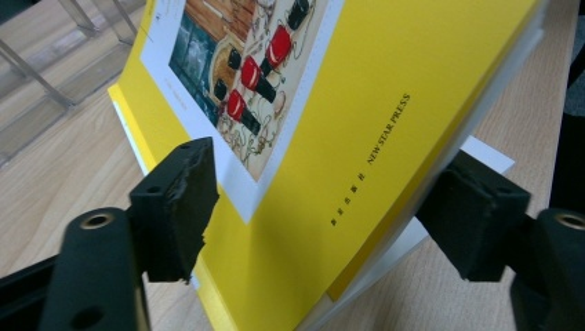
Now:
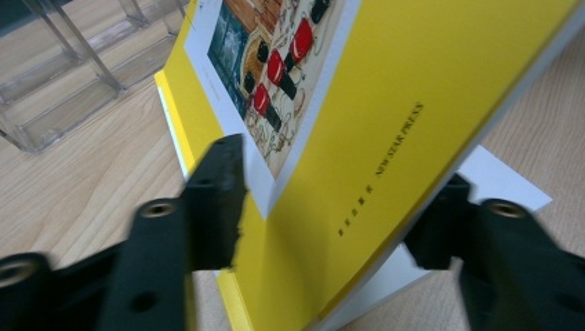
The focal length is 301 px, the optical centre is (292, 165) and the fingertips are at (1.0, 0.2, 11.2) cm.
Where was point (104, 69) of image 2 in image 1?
[48, 88]
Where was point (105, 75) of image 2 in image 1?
[51, 93]
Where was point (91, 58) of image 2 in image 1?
[32, 76]
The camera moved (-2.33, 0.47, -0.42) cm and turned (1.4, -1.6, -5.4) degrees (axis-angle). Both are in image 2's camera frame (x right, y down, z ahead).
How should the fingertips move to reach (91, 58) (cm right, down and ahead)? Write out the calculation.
Same point in image 1: (32, 76)
Lens distortion: small
With the camera's turn undone = (32, 76) rotated by (-1.4, 1.6, 5.4) degrees = (57, 63)
Parallax in x = 57 - 91 = -34 px
Pixels from centre = 57 - 292 = -235 px
Depth = (focal length * move right - pixels from centre * move ahead) / parallax = (301 * (-2.33) - (-235) * (-0.42)) / (-34) = (-701.33 - 98.7) / (-34) = -800.03 / (-34) = 23.5 cm
Right of the camera ≈ -15.9 cm
Down from the camera ≈ -8.5 cm
Offset = (right, down, depth) - fingertips = (-15.9, -8.5, 23.5) - (1.0, 0.2, 11.2) = (-16.9, -8.7, 12.3) cm
Between the fingers? no
